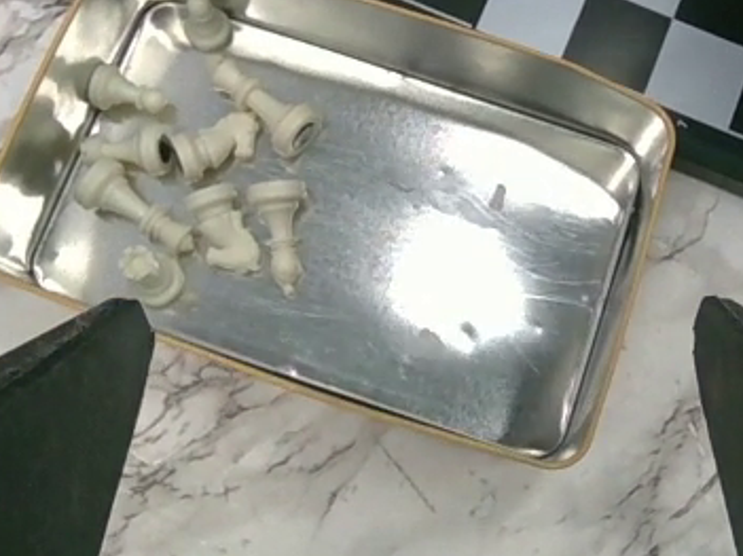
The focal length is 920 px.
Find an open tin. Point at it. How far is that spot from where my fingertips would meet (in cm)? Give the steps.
Where the fingertips would meet: pixel (418, 317), depth ≈ 14.9 cm
Open tin: pixel (492, 297), depth ≈ 31.3 cm
Ahead = object depth − fingertip depth = 31.3 − 14.9 = 16.4 cm
Right of the fingertips ≈ 1.7 cm
Down from the fingertips ≈ 1.4 cm
Total distance = √(ahead² + right² + down²) = √(16.4² + 1.7² + 1.4²) = 16.5 cm
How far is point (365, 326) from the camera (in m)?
0.31
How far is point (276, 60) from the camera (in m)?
0.33
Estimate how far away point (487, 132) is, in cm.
32.6
